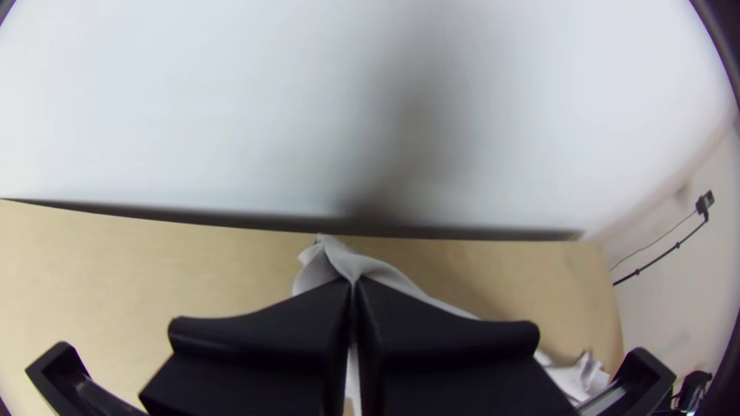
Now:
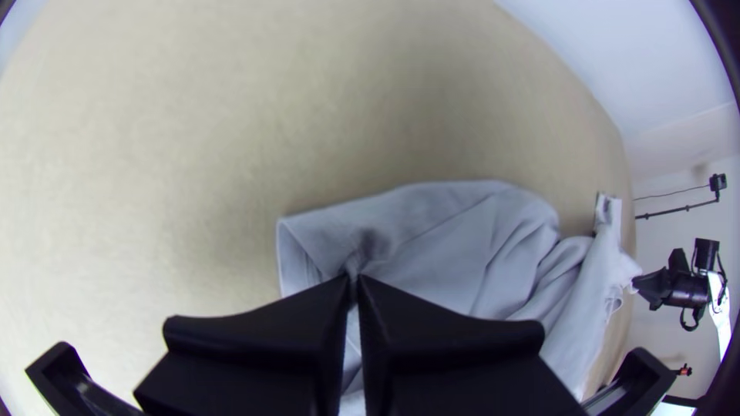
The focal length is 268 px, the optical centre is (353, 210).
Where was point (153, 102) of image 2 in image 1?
out of view
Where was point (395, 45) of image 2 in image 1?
out of view
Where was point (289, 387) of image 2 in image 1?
on the gripper
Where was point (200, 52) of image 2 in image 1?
out of view
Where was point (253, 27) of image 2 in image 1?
out of view
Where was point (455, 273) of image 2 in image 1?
out of view
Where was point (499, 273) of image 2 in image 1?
out of view
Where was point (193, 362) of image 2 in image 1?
on the gripper
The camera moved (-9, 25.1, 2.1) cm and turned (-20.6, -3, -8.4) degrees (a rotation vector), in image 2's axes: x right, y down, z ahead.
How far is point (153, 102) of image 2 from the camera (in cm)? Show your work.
Same point in image 1: out of view, so can't triangulate
Estimated depth ~ 10.4 cm
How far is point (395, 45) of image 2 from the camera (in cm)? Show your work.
Same point in image 1: out of view, so can't triangulate
Estimated depth ~ 16.5 cm
